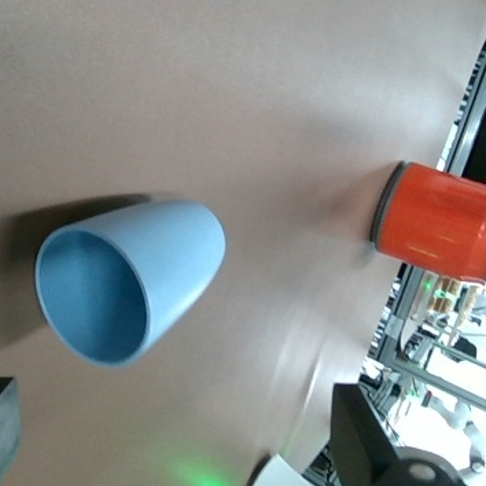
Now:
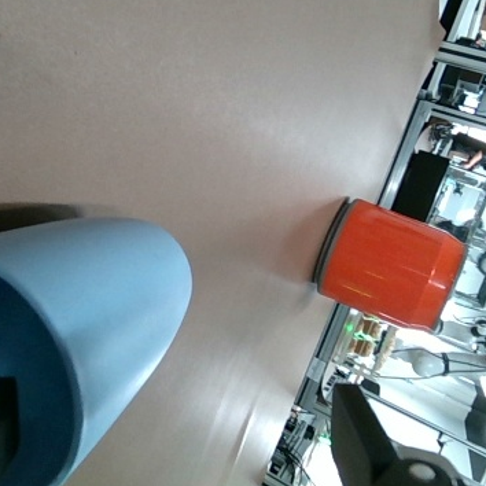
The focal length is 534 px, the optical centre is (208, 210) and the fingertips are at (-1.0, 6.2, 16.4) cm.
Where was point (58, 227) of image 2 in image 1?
[136, 209]
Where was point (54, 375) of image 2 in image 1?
[135, 303]
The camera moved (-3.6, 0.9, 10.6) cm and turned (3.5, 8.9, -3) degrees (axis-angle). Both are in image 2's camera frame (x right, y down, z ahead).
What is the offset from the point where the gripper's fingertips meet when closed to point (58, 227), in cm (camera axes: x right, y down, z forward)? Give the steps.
Match in image 1: (136, 209)
Lens distortion: small, but the shift is too small to rely on once the turn is undone
Estimated depth ≈ 18.5 cm
Right of the camera = (x - centre x) · depth / focal length = (58 - 208) · 18.5 / 534 = -5.2 cm
Down from the camera = (y - centre y) · depth / focal length = (227 - 210) · 18.5 / 534 = 0.6 cm
Offset = (right, down, depth) - fingertips = (-5.2, 0.6, 18.5) - (-1.0, 6.2, 16.4) = (-4.2, -5.6, 2.1) cm
Would the fingertips close on that exact spot? no
